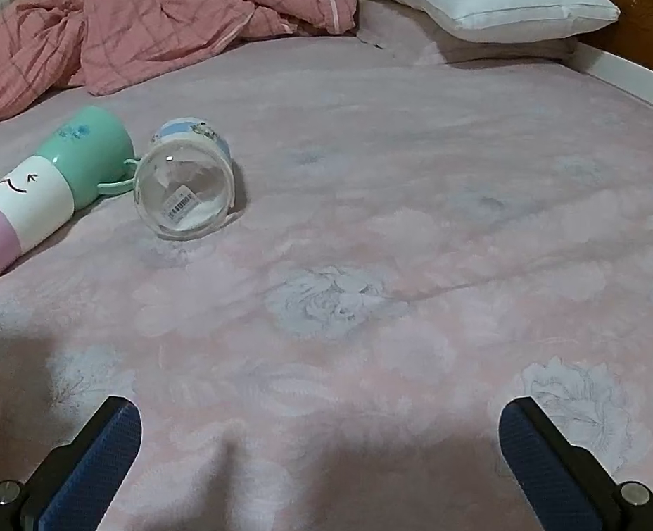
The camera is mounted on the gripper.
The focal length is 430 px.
- Estimate how far the pink bed sheet at (392, 222) lies from the pink blanket at (96, 39) in the physical scene. Report lengths in m.
- 0.966 meters
- How far does the pink blanket at (96, 39) lie from the point of view of this shot in m?
- 0.853 meters
- depth of the pink bed sheet at (392, 222)
Report lengths in m.
- 0.327 meters
- How far away from the viewer does the spot at (623, 155) sit in m?
- 0.433 meters
- Tell me the distance from the viewpoint to the spot at (628, 82). Report lengths in m.
- 0.700 meters
